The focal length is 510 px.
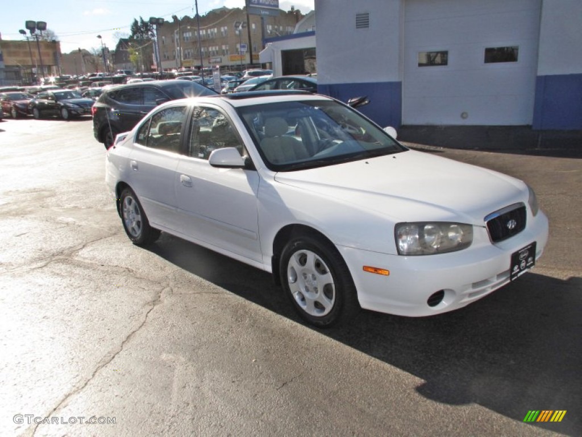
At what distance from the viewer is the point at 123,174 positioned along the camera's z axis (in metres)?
5.60

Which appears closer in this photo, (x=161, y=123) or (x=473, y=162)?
(x=161, y=123)

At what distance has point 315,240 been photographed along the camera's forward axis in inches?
137

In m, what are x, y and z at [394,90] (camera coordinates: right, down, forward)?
(2.55, -3.15, 12.48)

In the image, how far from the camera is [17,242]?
618cm

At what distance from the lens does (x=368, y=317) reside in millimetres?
3850

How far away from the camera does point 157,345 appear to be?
3633 millimetres

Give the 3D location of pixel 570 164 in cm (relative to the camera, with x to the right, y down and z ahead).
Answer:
(455, -88, 823)

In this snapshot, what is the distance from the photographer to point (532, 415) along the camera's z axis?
266 centimetres

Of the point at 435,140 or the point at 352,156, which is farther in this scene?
the point at 435,140

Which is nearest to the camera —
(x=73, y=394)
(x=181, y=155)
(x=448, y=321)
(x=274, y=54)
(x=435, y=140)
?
(x=73, y=394)

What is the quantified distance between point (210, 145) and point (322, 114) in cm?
107

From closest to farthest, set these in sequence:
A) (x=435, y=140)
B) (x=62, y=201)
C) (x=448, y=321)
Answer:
1. (x=448, y=321)
2. (x=62, y=201)
3. (x=435, y=140)

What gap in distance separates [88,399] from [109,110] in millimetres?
11158

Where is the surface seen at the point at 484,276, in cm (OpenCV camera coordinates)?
(121, 36, 316)

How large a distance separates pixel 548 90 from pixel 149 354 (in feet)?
32.7

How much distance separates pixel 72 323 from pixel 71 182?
6.43m

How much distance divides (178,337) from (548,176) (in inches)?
247

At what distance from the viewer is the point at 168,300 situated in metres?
4.36

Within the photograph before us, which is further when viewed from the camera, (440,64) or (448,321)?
(440,64)

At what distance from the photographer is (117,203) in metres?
6.01

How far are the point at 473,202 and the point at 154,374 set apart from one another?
2.35 metres

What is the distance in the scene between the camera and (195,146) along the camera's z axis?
4629 mm
